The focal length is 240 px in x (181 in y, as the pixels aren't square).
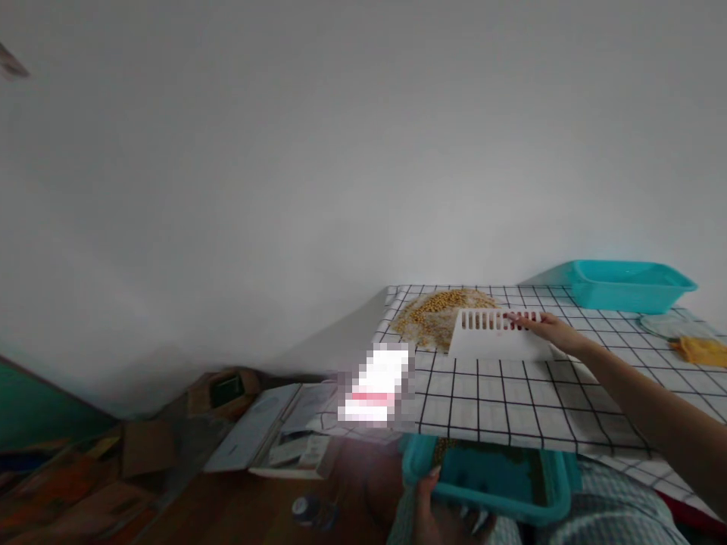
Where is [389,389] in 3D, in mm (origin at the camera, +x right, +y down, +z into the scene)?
(43, 253, 389)

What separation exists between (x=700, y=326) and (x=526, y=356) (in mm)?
357

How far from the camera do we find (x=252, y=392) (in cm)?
121.6

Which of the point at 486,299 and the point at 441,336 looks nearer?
the point at 441,336

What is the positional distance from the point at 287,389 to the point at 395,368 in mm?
963

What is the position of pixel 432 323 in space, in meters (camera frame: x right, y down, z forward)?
(0.140, 0.140, 0.474)

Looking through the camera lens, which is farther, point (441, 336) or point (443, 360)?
point (441, 336)

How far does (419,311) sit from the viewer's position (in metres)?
0.523

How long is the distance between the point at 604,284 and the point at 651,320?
127 mm

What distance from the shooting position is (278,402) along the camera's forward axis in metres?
1.108

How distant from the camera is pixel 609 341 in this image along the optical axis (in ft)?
1.109

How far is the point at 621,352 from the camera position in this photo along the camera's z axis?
1.024ft

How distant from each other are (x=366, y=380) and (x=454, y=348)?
160 millimetres

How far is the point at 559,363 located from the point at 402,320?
0.309 metres

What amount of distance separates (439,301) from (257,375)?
116.4 cm

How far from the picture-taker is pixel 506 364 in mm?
351

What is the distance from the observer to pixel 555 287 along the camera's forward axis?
0.523 m

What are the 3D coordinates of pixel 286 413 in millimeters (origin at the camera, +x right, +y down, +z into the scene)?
(-280, 729, 1039)

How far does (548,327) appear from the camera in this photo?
1.045 ft

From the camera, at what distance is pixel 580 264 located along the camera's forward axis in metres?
0.455
